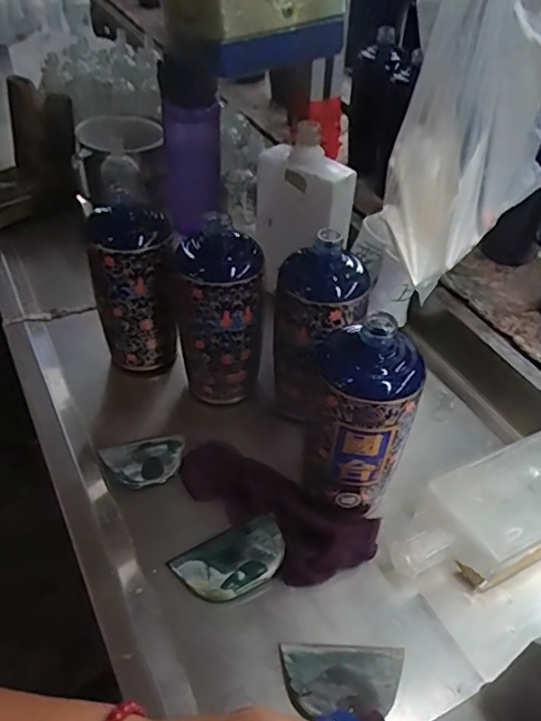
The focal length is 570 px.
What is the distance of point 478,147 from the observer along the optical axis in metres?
0.48

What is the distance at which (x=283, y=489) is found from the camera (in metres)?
0.49

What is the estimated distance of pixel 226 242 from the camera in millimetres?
509

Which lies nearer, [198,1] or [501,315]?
[198,1]

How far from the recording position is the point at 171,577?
0.45 m

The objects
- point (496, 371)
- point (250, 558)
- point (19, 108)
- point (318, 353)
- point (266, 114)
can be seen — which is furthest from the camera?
point (266, 114)

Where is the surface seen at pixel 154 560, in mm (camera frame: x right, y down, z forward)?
(-96, 166, 459)

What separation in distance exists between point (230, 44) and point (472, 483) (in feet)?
1.45

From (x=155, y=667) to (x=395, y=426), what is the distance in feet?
0.81

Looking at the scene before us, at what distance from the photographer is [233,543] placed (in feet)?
1.52

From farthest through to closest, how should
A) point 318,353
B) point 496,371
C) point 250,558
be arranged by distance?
point 496,371 → point 318,353 → point 250,558

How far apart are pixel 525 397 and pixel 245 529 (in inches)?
14.56

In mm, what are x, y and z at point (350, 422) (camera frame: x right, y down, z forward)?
(58, 46, 413)

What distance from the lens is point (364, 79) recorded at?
3.006 feet

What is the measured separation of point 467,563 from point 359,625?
104mm

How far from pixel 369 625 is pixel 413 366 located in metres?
0.21

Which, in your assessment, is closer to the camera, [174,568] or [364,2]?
[174,568]

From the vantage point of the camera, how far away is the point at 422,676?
1.323 feet

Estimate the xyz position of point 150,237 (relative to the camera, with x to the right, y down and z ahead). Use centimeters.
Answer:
(-11.2, -11.2, 55.4)

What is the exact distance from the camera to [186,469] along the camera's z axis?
529 millimetres

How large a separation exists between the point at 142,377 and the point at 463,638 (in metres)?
0.41

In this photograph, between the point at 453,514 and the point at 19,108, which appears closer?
the point at 453,514

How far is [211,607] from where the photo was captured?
0.43m
